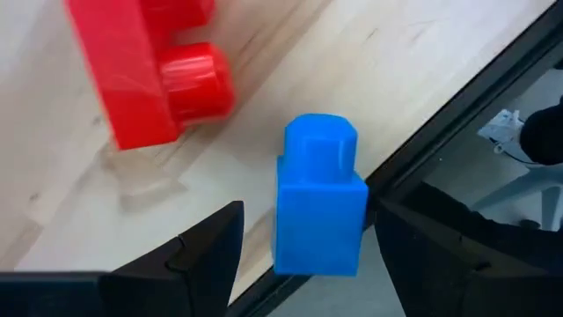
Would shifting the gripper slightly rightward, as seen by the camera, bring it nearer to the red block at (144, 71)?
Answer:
No.
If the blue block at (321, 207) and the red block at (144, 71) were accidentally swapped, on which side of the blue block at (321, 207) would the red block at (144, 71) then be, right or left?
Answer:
Right.
